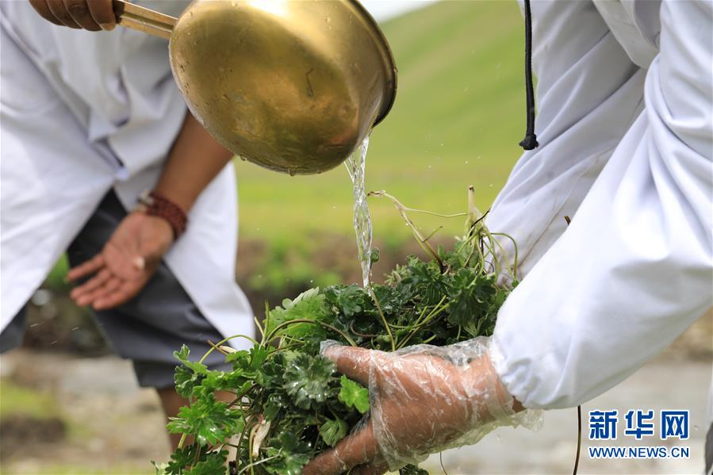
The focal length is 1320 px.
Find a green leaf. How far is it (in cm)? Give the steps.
Position in the image: (206, 421)
Edge pixels: (168, 423), (241, 419)
Span in pixels = √((241 − 168)² + (423 − 419)²) = 73 px
Physical span ≈ 7.1 cm
Depth = focal length × physical span ÷ span in pixels = 1320 × 7.1 ÷ 73 = 128.4 cm
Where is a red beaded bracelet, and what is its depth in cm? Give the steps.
Position in the image: (164, 211)
Edge pixels: (141, 193), (185, 227)
Span in pixels = √((185 − 141)² + (227 − 193)²) = 56 px
Physical span ≈ 7.9 cm
Depth = focal length × physical span ÷ span in pixels = 1320 × 7.9 ÷ 56 = 186.2 cm
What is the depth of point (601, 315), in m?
1.219
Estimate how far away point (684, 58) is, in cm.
120.7
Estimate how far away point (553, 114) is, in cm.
153.2
